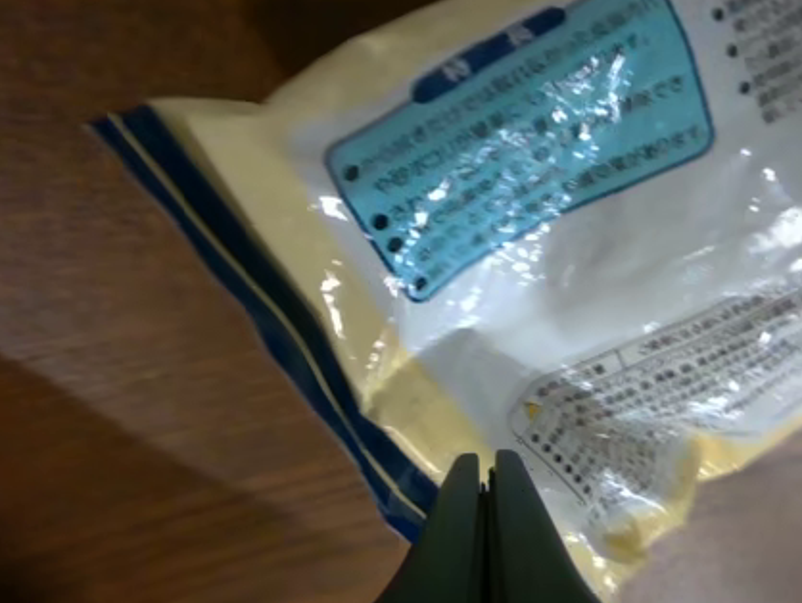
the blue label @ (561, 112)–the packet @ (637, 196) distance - 21 mm
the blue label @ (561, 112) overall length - 60 mm
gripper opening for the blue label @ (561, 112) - 30 mm
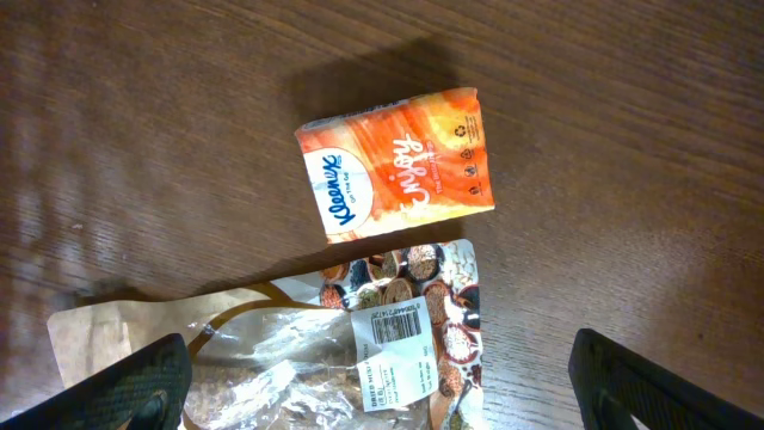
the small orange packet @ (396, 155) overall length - 73 mm
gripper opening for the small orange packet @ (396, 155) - 51 mm
